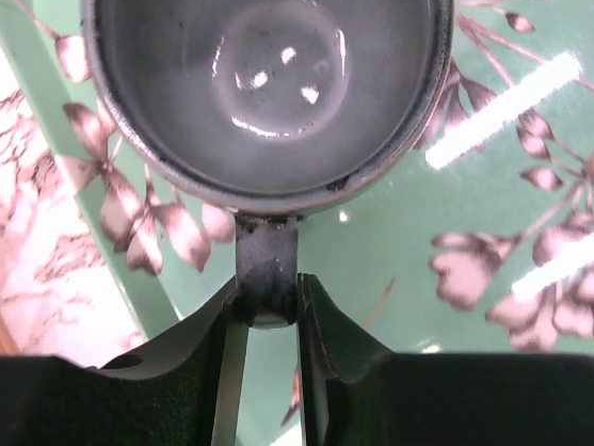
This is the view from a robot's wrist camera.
proximity winner the teal floral tray at (502, 235) vs point (234, 311) ... Point (234, 311).
direct distance the teal floral tray at (502, 235)–the grey mug at (269, 76) ... 0.11 metres.
depth of point (3, 24) ... 0.19 metres.
point (87, 306) depth value ... 0.21 metres.
the grey mug at (269, 76)-point (588, 257) closer to camera ... The grey mug at (269, 76).
distance between point (164, 85) and point (3, 24) ... 0.13 metres.
point (440, 21) depth from viewpoint ... 0.10 metres.
depth reading for point (164, 85) ... 0.12 metres.
